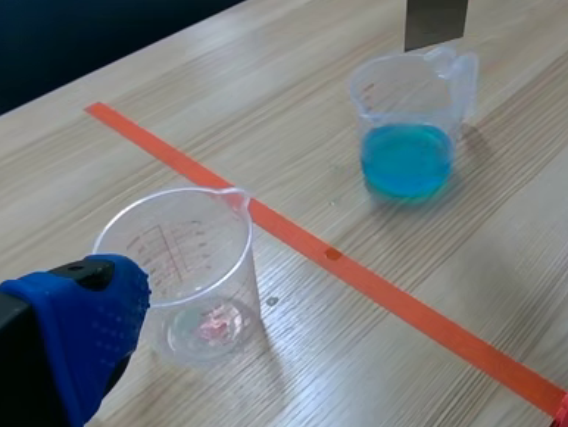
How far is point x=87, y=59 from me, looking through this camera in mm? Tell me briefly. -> It's about 751mm away.
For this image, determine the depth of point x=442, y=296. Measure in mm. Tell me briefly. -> The camera is 390mm from point x=442, y=296.
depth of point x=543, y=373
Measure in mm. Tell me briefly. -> Close to 336mm.
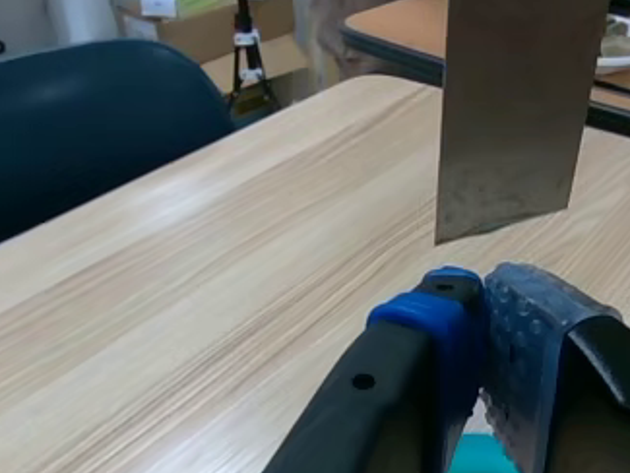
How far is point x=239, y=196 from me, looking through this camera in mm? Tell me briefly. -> It's about 594mm away.
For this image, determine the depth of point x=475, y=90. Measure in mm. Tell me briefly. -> The camera is 184mm from point x=475, y=90.
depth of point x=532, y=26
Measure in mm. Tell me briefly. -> Close to 176mm.
